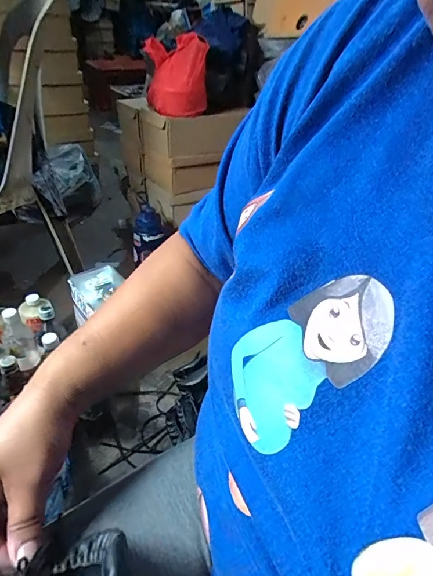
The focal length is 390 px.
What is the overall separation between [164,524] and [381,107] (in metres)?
0.307

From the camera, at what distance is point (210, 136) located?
1108mm

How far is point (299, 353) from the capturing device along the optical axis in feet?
0.561

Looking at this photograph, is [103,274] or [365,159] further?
[103,274]

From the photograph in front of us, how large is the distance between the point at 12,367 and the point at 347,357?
0.733 metres

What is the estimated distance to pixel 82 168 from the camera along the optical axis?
1.582 meters

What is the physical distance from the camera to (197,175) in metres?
1.114

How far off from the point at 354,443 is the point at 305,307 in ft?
0.195

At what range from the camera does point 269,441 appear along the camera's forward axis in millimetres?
169

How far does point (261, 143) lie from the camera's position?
236 mm

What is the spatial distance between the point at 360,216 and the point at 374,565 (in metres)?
0.133

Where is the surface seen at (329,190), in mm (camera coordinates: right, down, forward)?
(54, -46, 184)

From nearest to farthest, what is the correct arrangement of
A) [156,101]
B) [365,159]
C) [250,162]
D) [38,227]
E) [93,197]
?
[365,159], [250,162], [156,101], [38,227], [93,197]

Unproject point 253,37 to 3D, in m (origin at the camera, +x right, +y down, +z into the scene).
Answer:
(0.109, -0.743, 1.145)

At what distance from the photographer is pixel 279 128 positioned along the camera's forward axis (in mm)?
222

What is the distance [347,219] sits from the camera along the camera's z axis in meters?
0.178

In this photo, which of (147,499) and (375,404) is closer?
(375,404)

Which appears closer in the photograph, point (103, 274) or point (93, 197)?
point (103, 274)

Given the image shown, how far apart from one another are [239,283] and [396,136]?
0.097m

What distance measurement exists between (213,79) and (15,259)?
859mm

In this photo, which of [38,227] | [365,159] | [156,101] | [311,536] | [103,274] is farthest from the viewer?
[38,227]

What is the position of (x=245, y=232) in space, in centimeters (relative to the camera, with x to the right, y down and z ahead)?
(1.5, -2.9, 20.1)

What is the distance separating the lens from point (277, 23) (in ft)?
3.152
